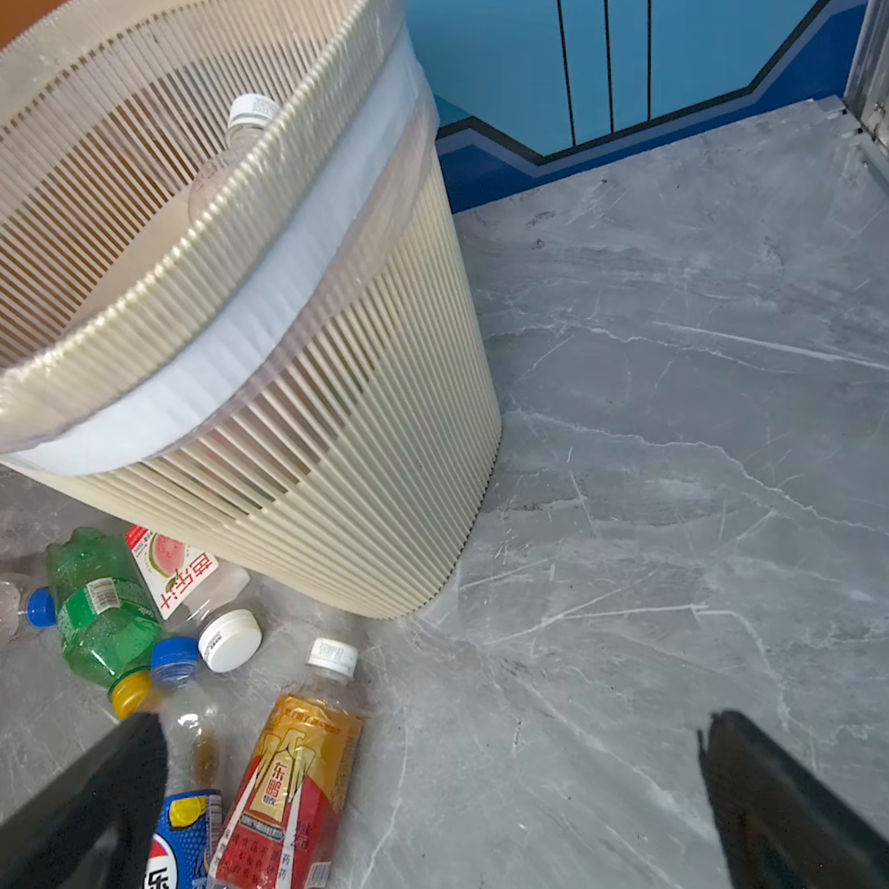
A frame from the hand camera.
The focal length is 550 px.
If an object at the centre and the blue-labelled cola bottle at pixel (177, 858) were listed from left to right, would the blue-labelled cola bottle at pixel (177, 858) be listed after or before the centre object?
before

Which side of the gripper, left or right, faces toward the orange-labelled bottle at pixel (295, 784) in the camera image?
left

